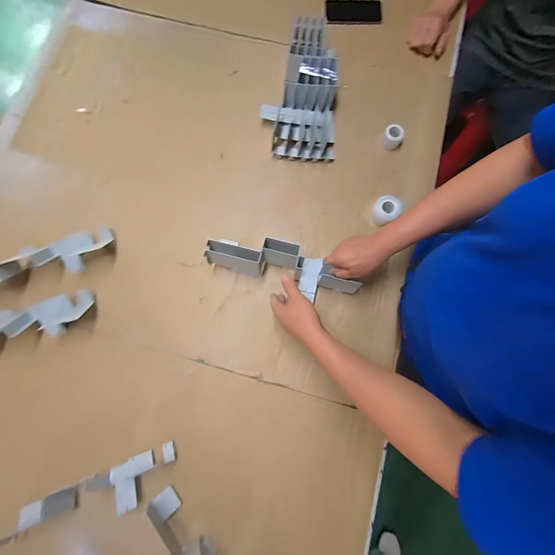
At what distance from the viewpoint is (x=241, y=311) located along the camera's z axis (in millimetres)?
631

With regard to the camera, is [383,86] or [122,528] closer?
[122,528]

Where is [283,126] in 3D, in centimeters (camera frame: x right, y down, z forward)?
(1.5, -37.2, 68.4)

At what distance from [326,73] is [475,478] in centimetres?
76.3

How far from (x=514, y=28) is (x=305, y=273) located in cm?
98.7

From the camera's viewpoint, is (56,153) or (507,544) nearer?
(507,544)

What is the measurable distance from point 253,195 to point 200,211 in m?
0.133

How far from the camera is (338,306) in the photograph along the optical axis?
62.4 cm

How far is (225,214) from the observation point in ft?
2.191

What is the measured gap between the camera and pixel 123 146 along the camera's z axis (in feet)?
2.375

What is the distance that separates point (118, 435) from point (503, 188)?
0.840 metres

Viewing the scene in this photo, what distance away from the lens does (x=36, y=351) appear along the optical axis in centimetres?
62.2

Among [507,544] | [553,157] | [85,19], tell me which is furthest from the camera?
[85,19]

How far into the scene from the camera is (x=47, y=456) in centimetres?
57.6

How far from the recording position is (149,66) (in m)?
0.762

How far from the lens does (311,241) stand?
2.165 feet

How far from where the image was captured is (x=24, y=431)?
1.903ft

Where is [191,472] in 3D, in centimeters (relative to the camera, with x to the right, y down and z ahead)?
(-17.9, 40.6, 57.9)

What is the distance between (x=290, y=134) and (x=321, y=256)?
1.018 ft

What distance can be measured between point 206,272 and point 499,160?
1.827ft

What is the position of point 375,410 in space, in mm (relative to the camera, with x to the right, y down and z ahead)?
(131, 177, 371)

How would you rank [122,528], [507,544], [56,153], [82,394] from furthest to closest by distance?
[56,153] > [82,394] > [122,528] > [507,544]
